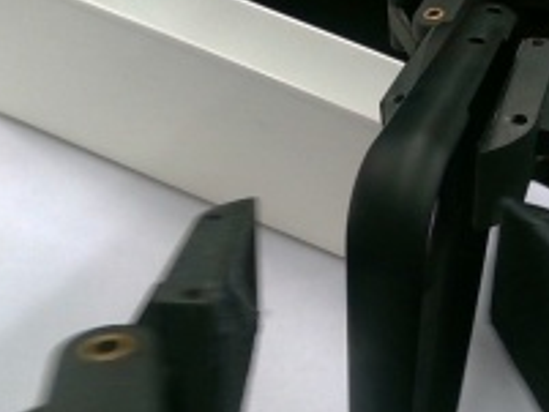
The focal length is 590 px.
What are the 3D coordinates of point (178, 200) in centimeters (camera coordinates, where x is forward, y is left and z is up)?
(35.6, 5.5, 0.3)

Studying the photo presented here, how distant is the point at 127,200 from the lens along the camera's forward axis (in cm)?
34.4

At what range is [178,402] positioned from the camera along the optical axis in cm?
8.0

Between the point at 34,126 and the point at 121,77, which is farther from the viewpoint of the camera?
the point at 34,126

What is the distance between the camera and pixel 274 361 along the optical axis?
27.6 cm

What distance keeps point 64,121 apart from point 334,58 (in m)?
0.17

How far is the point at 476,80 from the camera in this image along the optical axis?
121 mm

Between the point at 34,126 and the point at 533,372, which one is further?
the point at 34,126

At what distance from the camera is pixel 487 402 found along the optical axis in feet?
0.95

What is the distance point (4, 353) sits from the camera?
24.6 centimetres

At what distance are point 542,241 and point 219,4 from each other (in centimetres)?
33.2

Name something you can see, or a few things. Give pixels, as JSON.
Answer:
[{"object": "case", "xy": [394, 323]}]

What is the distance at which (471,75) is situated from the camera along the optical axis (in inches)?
4.79

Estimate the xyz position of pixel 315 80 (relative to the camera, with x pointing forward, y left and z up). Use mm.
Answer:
(384, -27, 80)

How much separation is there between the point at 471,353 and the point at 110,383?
285 millimetres

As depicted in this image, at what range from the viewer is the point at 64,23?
324mm

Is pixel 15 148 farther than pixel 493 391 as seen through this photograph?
Yes

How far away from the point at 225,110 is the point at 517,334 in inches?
9.60
